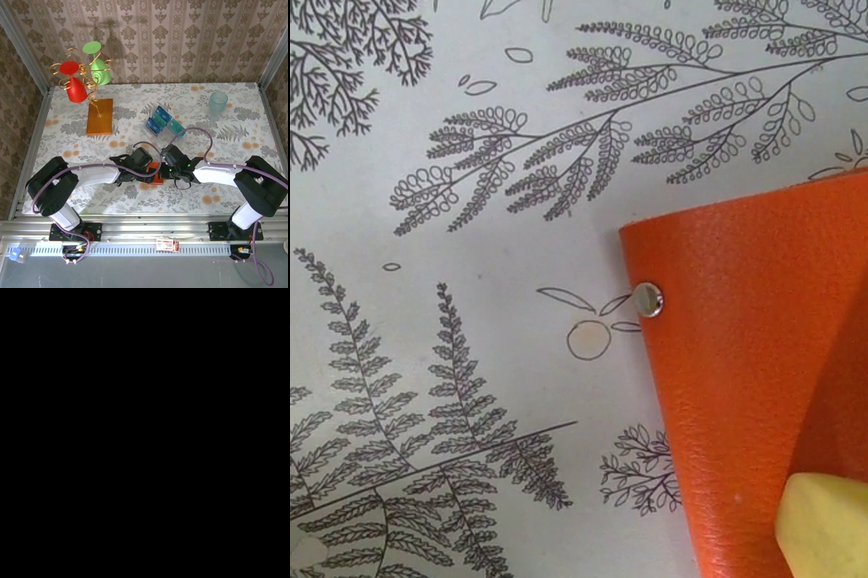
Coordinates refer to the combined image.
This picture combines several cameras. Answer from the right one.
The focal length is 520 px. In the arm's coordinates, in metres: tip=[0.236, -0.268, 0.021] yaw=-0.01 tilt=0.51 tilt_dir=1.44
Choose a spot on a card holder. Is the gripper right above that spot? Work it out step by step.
Card holder: at (789, 368)
Going straight down, the gripper lands at: (519, 492)
Error right in the image ≈ 0.047 m
Error up in the image ≈ 0.024 m
Image right, in the arm's axes = (cos(yaw), sin(yaw)) = (cos(-0.01), sin(-0.01)) = (1.000, -0.010)
Image up, in the arm's axes = (-sin(yaw), cos(yaw)) = (0.010, 1.000)
Move = error right * image right + error up * image up = 0.047 * (1.000, -0.010) + 0.024 * (0.010, 1.000) = (0.047, 0.024) m
Target = tip + move = (0.236, -0.268) + (0.047, 0.024) = (0.283, -0.244) m
Distance to move = sqrt(0.047^2 + 0.024^2) = 0.053 m
Lined up (within 0.02 m)? 0.053 >= 0.02, so no
